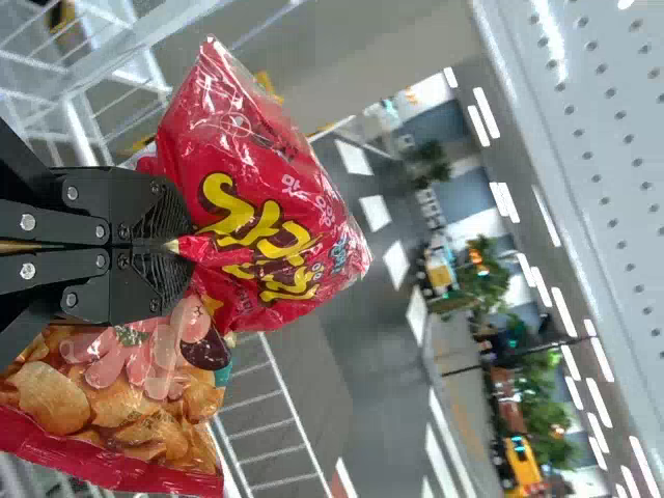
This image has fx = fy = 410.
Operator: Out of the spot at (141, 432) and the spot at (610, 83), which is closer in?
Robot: The spot at (141, 432).
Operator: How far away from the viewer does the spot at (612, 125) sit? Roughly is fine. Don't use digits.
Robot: Twenty-six centimetres.
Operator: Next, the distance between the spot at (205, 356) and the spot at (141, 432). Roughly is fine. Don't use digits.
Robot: Five centimetres.
